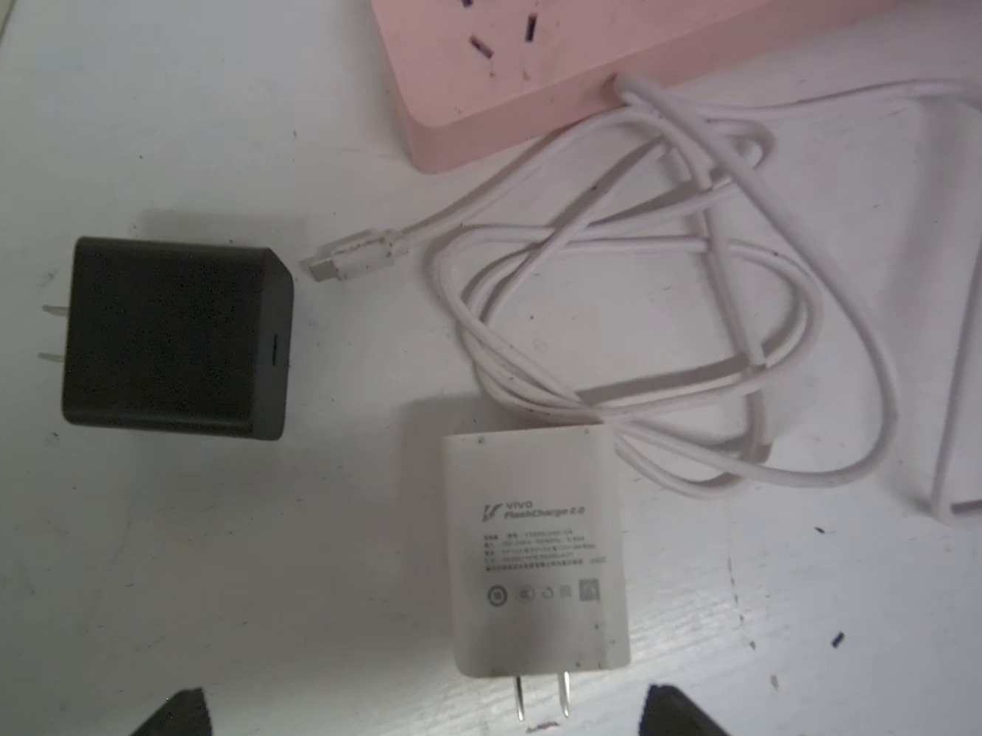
Question: Measure the width of the white vivo charger at [538, 550] from the image. Reply in plain English.
Answer: Somewhere near 45 mm.

Question: What's the distance to the white vivo charger at [538, 550] from the camera position? Reply in plain English.
Answer: Approximately 129 mm.

